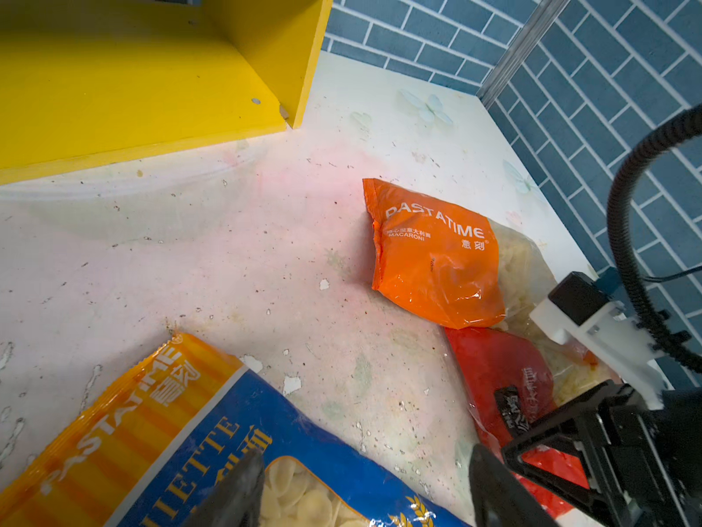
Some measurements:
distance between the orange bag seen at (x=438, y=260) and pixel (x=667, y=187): 0.504m
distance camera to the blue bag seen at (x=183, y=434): 0.162m
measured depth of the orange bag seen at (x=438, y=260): 0.301m
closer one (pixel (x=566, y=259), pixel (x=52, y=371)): Pixel (x=52, y=371)
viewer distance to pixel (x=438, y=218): 0.333m
